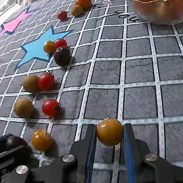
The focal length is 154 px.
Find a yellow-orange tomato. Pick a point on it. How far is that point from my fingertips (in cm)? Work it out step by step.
Where the fingertips would meet: pixel (109, 132), depth ≈ 12.9 cm
Yellow-orange tomato: pixel (109, 132), depth ≈ 11.1 cm
Ahead = object depth - fingertip depth = 11.1 - 12.9 = -1.8 cm
Right of the fingertips ≈ -0.1 cm
Down from the fingertips ≈ -0.5 cm
Straight-line distance = sqrt(ahead^2 + right^2 + down^2) = sqrt((-1.8)^2 + (-0.1)^2 + (-0.5)^2) = 1.9 cm
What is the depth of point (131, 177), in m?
0.070
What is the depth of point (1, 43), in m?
0.368
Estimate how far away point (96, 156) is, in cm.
12.9
